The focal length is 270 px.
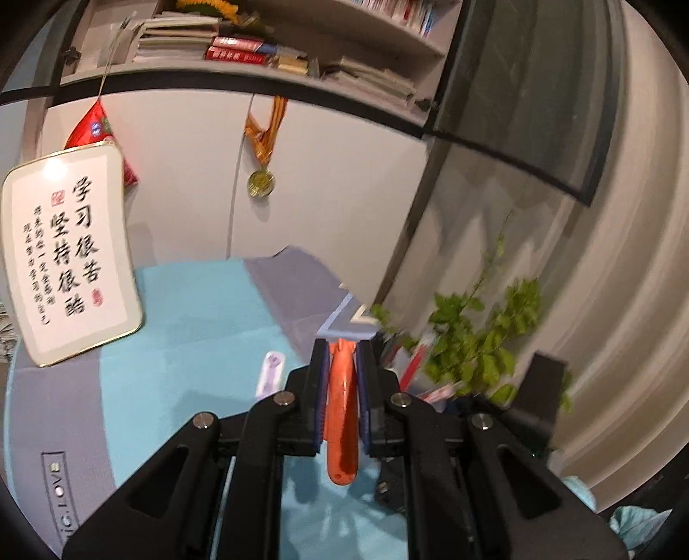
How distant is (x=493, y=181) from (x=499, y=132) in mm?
147

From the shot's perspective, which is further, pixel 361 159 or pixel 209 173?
pixel 361 159

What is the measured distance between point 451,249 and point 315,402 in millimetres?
816

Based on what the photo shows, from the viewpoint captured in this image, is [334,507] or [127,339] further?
[127,339]

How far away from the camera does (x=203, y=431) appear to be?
0.186 feet

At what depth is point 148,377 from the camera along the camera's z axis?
21.8 centimetres

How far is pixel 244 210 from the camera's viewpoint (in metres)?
0.57

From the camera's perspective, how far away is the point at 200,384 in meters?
0.24

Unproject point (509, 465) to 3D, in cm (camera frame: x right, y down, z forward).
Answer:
(4.3, 4.9, 4.7)

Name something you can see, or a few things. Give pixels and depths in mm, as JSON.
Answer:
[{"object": "orange knife", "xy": [342, 413], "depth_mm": 99}, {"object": "mat", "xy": [193, 310], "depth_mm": 325}]

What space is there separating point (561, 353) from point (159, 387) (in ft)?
2.77

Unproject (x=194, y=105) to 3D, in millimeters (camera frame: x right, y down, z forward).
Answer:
(-304, -353, 378)

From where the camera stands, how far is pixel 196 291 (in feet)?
1.17

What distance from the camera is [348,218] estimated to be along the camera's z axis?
2.393 feet

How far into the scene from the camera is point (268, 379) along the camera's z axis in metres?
0.27

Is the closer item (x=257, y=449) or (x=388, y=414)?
(x=257, y=449)

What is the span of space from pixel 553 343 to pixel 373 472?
2.011 feet

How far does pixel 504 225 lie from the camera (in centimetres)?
61.6
